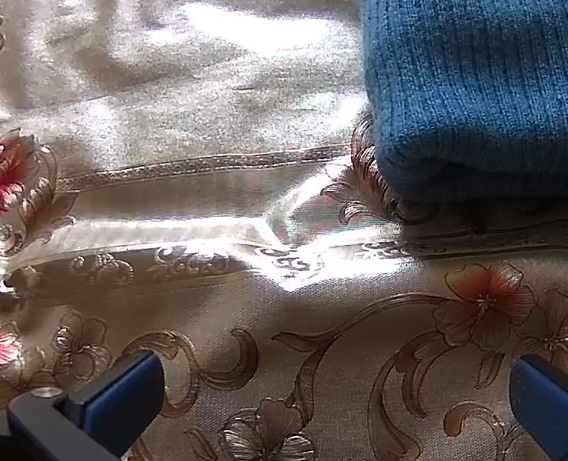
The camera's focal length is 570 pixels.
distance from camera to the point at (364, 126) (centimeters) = 22.6
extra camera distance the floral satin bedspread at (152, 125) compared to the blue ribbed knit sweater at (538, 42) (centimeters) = 5.7
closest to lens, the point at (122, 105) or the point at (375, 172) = point at (375, 172)
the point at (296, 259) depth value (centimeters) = 18.9
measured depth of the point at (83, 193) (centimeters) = 22.8
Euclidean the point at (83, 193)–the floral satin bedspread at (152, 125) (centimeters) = 4.3
